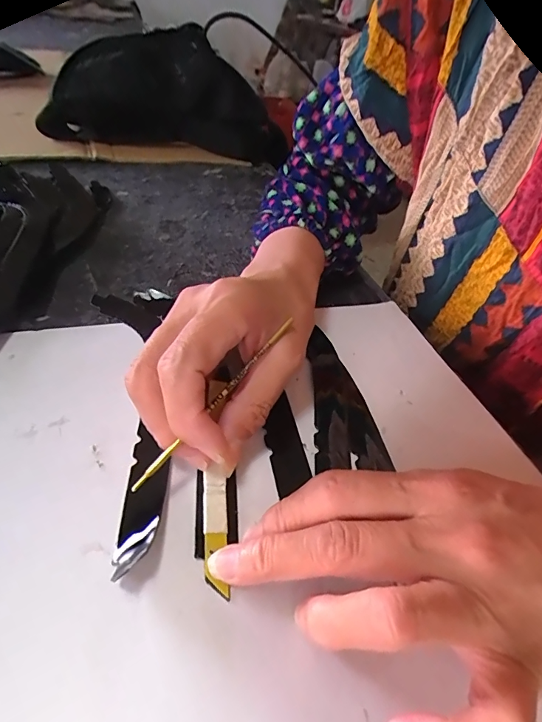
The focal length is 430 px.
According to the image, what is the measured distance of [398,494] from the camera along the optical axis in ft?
0.509

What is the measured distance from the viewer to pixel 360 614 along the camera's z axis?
128mm

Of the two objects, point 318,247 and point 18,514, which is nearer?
point 18,514

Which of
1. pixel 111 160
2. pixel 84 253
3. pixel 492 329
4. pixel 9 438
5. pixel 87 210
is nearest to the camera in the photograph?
pixel 9 438

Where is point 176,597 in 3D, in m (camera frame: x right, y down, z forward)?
(-0.036, 0.089, 0.162)

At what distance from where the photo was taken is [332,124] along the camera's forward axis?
331 mm

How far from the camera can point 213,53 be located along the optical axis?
542 mm

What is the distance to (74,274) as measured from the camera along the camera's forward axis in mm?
315

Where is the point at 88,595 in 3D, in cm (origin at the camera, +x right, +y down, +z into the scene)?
(-6.8, 8.7, 16.0)

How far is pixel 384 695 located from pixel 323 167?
1.124 feet

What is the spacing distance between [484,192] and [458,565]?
0.208m

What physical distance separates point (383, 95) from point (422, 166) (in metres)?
0.052

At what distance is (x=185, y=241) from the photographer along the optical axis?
1.218 ft

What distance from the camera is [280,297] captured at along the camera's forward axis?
0.215 m

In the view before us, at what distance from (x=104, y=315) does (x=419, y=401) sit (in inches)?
8.16

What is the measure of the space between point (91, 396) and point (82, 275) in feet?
0.406

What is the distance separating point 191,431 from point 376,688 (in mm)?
109

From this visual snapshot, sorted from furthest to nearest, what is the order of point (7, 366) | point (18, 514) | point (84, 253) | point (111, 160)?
point (111, 160) > point (84, 253) > point (7, 366) > point (18, 514)

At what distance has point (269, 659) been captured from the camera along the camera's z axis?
152mm

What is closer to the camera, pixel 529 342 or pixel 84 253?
pixel 529 342

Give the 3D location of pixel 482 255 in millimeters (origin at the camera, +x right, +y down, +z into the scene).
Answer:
(134, -67, 272)

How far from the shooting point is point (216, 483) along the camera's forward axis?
0.193m

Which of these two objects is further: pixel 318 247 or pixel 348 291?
pixel 348 291
